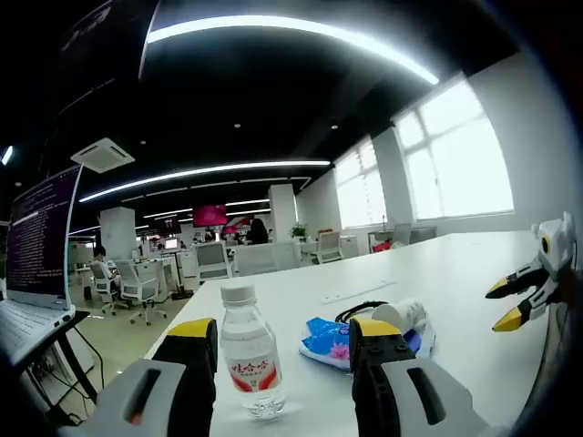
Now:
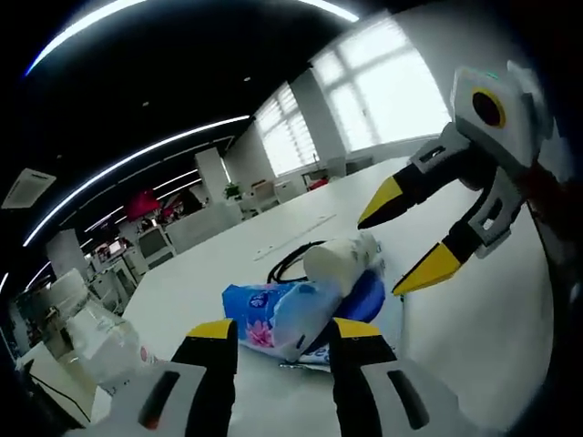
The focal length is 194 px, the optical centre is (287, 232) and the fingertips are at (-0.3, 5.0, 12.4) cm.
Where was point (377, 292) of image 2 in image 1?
[415, 344]
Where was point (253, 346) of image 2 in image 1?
[328, 359]
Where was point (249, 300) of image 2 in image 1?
[338, 329]
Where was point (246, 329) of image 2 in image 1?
[332, 346]
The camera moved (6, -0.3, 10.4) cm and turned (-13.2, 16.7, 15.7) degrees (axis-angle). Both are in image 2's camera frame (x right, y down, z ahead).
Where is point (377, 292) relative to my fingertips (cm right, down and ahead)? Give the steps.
In image 1: (415, 344)
Lens distortion: too large to triangulate
Estimated depth ≈ 19.1 cm
Right of the camera ≈ 10.0 cm
Down from the camera ≈ 6.7 cm
From the fingertips = (right, down, depth) − fingertips = (10.0, 6.7, 19.1) − (-0.3, 5.0, 12.4) = (10.3, 1.7, 6.7) cm
Between the fingers? no
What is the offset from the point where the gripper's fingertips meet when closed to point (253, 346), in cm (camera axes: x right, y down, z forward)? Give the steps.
In image 1: (328, 359)
Lens distortion: too large to triangulate
Estimated depth ≈ 16.0 cm
Right of the camera ≈ -3.2 cm
Down from the camera ≈ 10.9 cm
From the fingertips = (right, down, depth) − fingertips = (-3.2, 10.9, 16.0) − (-0.3, 5.0, 12.4) = (-2.9, 5.9, 3.6) cm
Between the fingers? no
